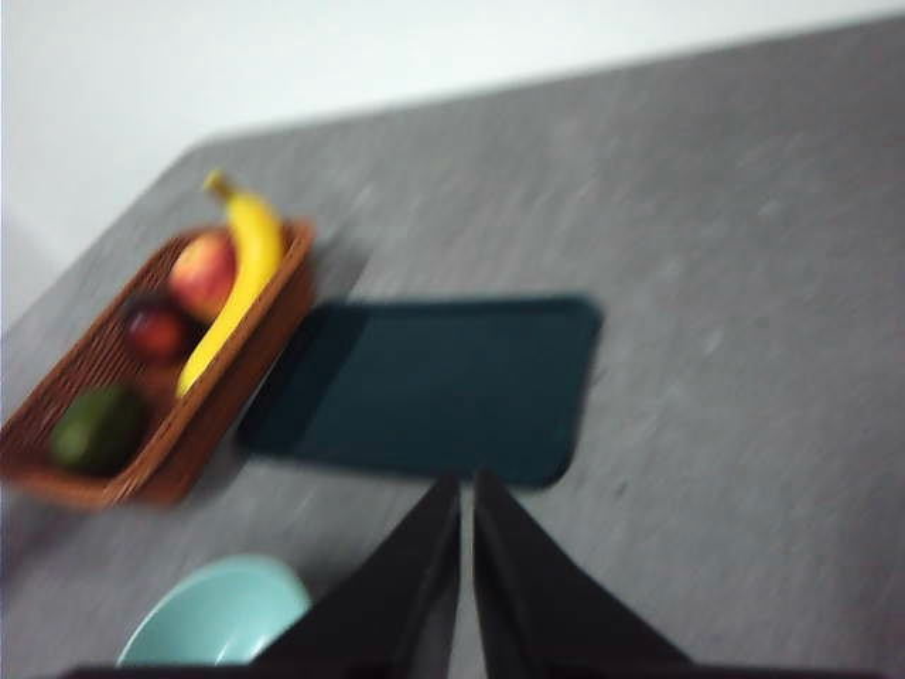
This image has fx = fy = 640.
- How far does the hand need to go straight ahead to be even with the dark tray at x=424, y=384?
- Around 31.5 centimetres.
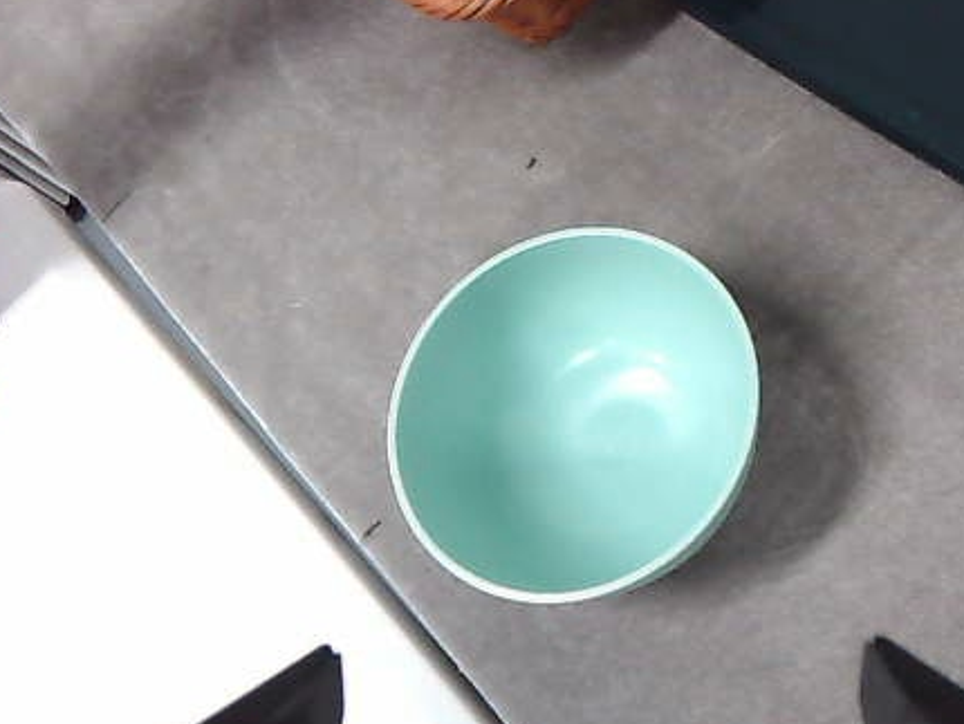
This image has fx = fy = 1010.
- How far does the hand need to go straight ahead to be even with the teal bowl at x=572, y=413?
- Around 23.3 centimetres.
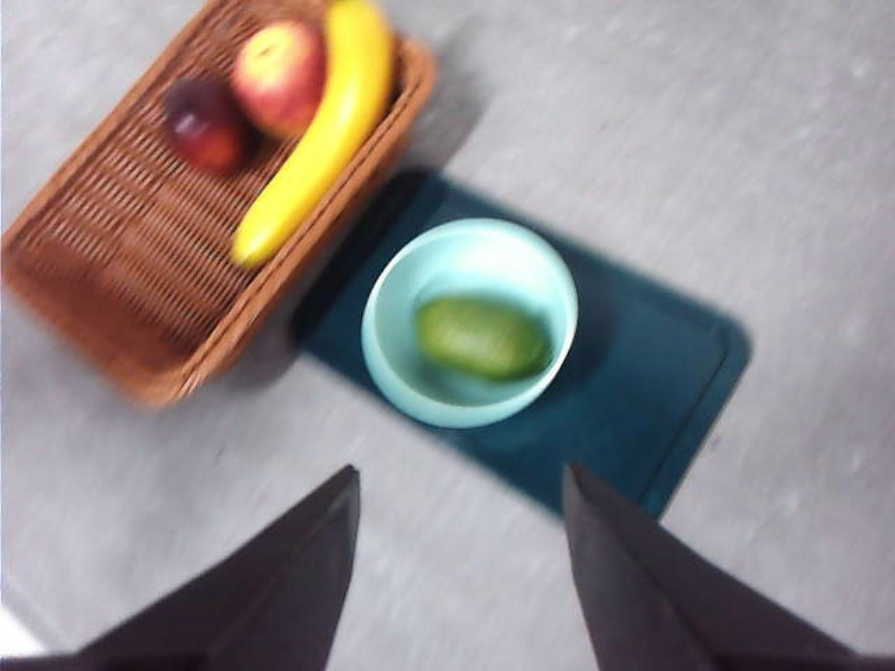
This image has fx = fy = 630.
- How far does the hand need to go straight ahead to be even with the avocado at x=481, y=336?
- Around 22.2 centimetres.
